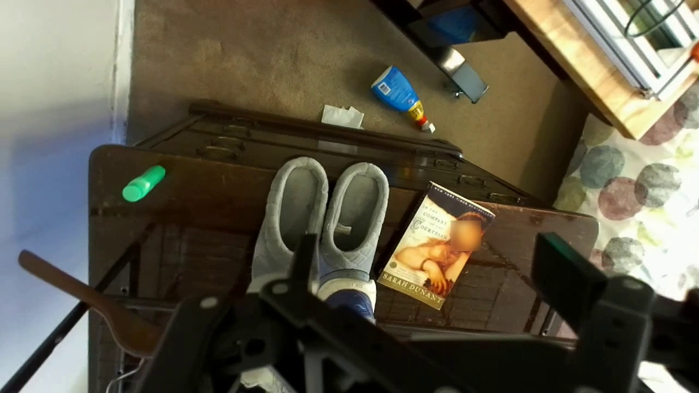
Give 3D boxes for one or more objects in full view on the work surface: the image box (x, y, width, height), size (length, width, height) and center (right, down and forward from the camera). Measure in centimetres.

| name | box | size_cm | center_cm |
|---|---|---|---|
| green plastic bottle | [122, 165, 44, 38] | [3.4, 2.5, 9.1] | [-29.0, -2.1, 57.5] |
| gray slipper | [318, 163, 71, 122] | [19.2, 9.1, 9.1] | [0.4, 4.4, 64.5] |

